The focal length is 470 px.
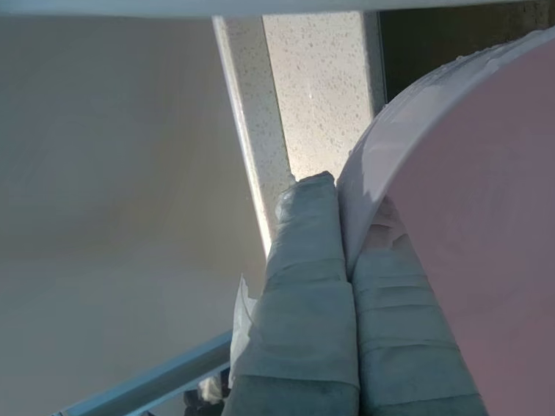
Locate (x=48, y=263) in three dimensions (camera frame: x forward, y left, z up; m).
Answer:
(0.495, 0.236, -0.058)

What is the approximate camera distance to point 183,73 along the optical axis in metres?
0.50

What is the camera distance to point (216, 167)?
52.7 centimetres

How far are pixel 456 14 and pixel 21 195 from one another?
42.8cm

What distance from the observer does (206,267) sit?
1.870 ft

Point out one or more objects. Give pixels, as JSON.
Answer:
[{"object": "bowl", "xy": [554, 231]}]

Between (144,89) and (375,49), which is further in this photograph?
(144,89)

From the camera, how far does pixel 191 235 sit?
551 mm

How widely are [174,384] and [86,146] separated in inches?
12.27

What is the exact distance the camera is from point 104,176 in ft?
1.62

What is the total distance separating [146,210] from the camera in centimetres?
52.2

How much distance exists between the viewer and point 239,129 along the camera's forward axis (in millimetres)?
504

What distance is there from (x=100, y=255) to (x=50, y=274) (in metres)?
0.05

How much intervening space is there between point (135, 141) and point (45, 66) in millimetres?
105

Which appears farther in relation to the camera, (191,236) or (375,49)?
(191,236)

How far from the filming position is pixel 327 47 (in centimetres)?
39.3

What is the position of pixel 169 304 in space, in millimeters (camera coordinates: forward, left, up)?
(565, 127, -114)
